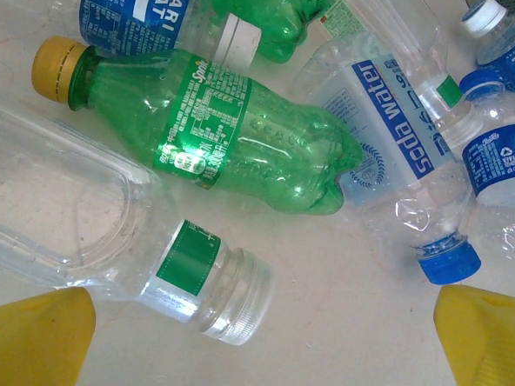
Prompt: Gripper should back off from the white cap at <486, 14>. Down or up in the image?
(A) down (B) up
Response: (A)

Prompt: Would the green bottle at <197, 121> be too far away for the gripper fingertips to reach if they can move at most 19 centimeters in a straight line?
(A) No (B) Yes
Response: (A)

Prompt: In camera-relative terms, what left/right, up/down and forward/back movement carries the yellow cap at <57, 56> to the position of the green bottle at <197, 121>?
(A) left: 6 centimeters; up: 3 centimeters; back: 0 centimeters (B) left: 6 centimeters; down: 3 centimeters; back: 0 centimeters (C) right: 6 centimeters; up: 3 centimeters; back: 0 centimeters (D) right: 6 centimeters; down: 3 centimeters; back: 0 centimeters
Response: (D)

